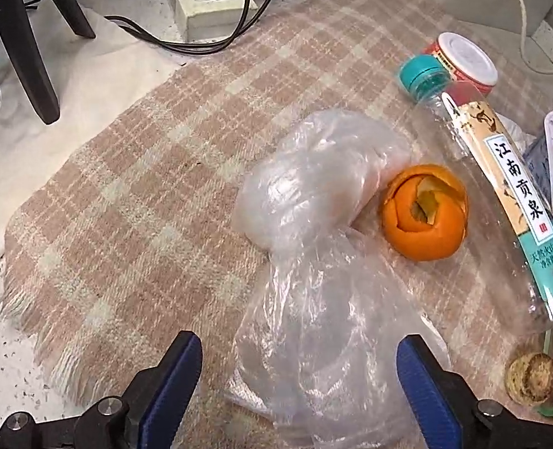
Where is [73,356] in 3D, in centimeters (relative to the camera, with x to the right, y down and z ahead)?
(-8.8, 5.4, 12.0)

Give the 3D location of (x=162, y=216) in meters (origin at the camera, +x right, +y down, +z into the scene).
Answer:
(-0.054, -0.004, 0.158)

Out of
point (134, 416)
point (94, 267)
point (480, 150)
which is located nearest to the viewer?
point (134, 416)

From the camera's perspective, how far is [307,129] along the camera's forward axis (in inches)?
6.26

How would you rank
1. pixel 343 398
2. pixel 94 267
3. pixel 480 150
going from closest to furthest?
pixel 343 398 < pixel 94 267 < pixel 480 150

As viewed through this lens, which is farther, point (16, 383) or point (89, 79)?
point (89, 79)

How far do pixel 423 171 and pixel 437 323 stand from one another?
0.263 ft

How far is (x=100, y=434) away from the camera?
0.194 feet

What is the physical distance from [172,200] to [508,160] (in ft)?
0.58

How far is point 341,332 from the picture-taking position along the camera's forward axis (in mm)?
120

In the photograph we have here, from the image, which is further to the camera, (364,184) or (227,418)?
(364,184)

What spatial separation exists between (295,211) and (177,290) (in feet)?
0.20

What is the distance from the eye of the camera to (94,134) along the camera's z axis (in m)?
0.17

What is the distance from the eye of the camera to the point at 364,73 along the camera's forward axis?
0.743 ft

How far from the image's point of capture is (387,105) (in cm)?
21.8

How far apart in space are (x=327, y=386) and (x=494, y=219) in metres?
0.13

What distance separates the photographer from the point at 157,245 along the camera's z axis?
0.15 m

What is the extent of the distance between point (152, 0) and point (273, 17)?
0.11 metres

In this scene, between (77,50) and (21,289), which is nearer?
(21,289)

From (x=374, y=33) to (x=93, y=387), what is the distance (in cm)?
30.8

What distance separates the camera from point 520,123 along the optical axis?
25.5 cm

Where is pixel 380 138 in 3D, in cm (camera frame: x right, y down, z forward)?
(5.4, -4.6, 17.0)

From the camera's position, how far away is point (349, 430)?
109 millimetres
